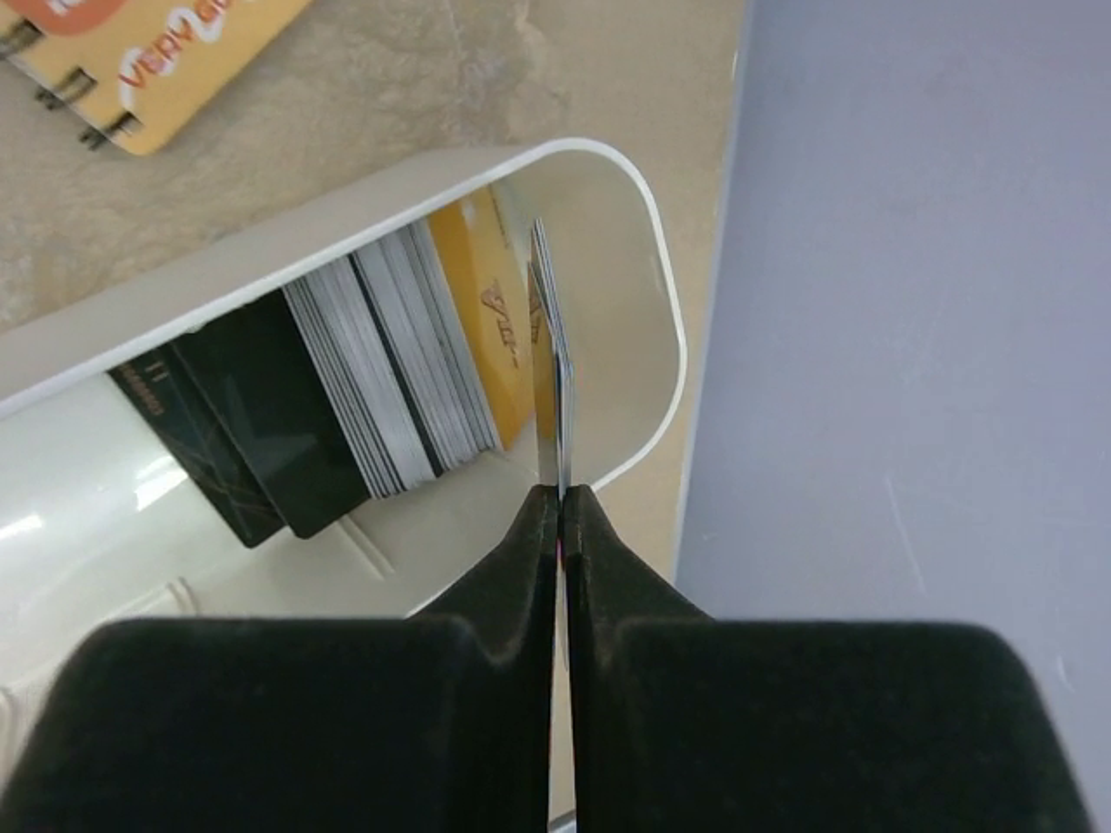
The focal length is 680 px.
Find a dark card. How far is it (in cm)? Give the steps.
Location: (151, 380)
Opposite edges: (179, 462), (222, 429)
Size in the image = sqrt((222 - 179)^2 + (462 - 429)^2) = 54 px
Real size ≈ 1.7 cm
Depth = focal length * real size / size in the image = 680 * 1.7 / 54 = 21.4 cm
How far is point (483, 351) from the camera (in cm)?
22.1
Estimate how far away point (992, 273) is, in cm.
28.7
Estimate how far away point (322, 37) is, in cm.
20.4
